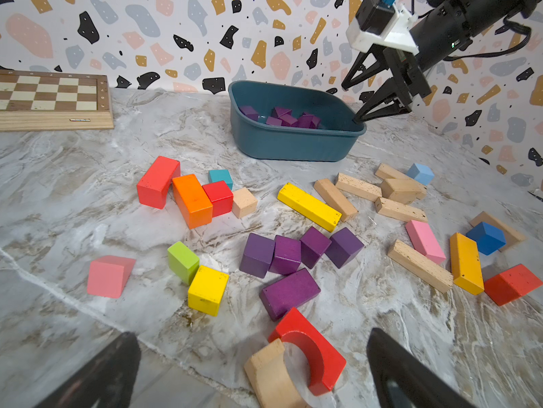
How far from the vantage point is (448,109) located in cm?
75.5

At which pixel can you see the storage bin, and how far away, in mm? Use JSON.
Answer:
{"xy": [291, 145], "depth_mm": 386}

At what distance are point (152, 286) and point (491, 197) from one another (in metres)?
0.653

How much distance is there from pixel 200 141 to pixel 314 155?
0.665ft

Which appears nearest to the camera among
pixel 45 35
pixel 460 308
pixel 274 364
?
pixel 274 364

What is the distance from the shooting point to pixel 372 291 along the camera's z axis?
27.7 cm

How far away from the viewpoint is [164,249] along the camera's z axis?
9.42 inches

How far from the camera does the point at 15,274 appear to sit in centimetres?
18.3

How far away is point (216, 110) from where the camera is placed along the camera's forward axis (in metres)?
0.477

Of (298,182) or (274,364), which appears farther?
(298,182)

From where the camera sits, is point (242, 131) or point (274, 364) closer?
point (274, 364)

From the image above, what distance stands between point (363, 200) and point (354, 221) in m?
0.057

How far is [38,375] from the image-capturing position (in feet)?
0.484

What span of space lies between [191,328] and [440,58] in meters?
0.437

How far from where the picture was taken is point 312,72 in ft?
2.135

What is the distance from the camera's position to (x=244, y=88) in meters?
0.444

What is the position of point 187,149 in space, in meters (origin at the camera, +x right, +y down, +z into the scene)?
(-0.138, -0.083, 0.366)

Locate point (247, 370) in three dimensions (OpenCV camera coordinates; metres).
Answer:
(-0.020, 0.124, 0.177)
